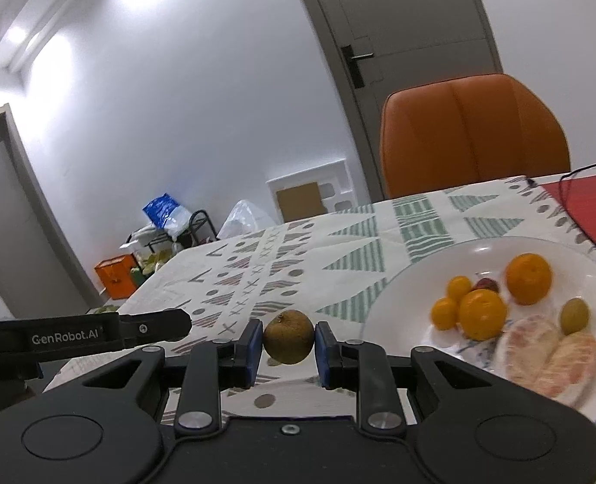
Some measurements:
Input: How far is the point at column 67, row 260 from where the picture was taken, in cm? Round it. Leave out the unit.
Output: 226
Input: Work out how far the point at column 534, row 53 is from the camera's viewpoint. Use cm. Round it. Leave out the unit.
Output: 85
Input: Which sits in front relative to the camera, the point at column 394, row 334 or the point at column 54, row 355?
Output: point at column 54, row 355
